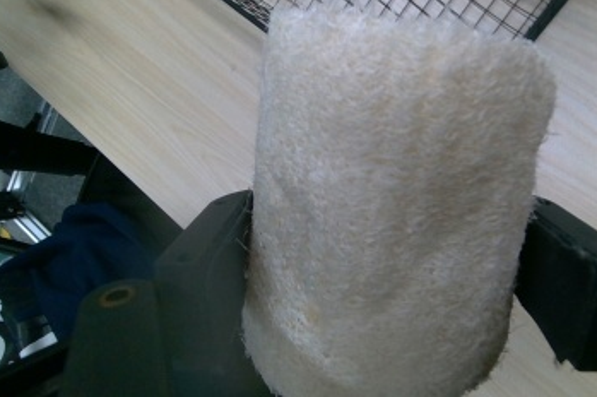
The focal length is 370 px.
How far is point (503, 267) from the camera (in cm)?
7.1
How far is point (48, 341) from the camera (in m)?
0.395
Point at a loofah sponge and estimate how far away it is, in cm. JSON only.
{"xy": [407, 101], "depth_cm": 5.7}
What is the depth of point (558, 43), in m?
0.241
